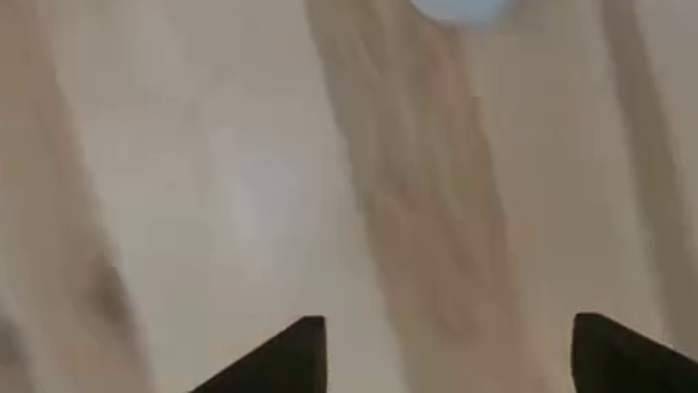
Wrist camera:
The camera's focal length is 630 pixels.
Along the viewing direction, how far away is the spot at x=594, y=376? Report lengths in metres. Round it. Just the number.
0.09
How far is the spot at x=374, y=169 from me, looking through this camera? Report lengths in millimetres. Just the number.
211
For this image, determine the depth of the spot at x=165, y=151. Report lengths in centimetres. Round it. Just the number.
22
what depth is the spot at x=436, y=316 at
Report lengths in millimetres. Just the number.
213
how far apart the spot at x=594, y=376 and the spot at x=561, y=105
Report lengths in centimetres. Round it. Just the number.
13
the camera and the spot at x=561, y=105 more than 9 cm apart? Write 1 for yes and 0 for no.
1
